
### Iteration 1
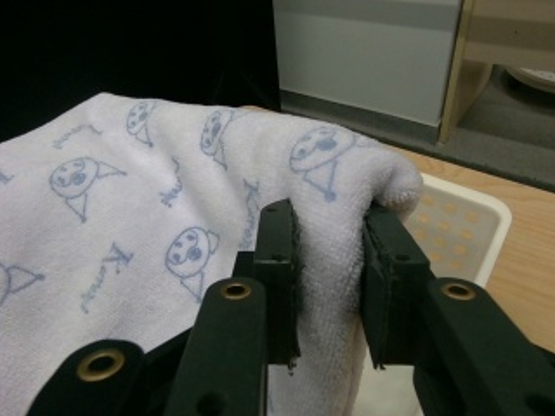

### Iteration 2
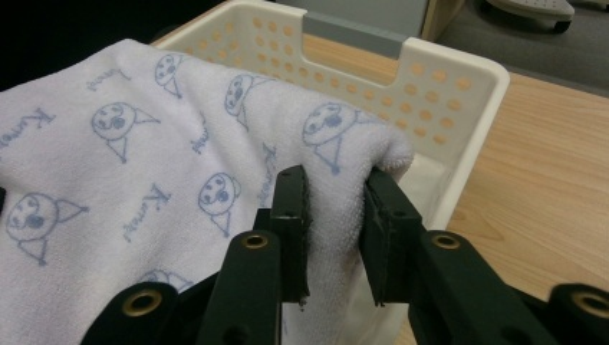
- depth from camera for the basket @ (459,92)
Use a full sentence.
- Along the camera's viewing axis, the basket @ (459,92) is 19.4 centimeters out.
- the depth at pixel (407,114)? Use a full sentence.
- In this image, the depth of pixel (407,114) is roughly 22.6 centimeters.
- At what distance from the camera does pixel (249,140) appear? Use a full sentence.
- Relative to the camera, pixel (249,140) sits at a depth of 12.9 centimeters.
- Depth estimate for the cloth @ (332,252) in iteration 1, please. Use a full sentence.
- In camera coordinates, the cloth @ (332,252) in iteration 1 has a depth of 8.9 centimeters.
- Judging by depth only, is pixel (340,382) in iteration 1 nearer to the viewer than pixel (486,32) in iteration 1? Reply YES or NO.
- YES
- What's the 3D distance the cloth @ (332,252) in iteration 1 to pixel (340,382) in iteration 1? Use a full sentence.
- Taking depth into account, the cloth @ (332,252) in iteration 1 and pixel (340,382) in iteration 1 are 3.2 centimeters apart.
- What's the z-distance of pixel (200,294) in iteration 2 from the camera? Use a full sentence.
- The camera sees pixel (200,294) in iteration 2 at a depth of 6.3 centimeters.
